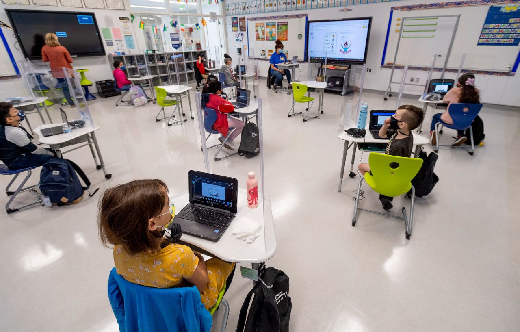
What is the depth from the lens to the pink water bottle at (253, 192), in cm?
152.2
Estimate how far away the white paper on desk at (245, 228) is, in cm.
134.2
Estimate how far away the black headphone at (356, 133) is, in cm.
270.7
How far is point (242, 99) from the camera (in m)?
2.881
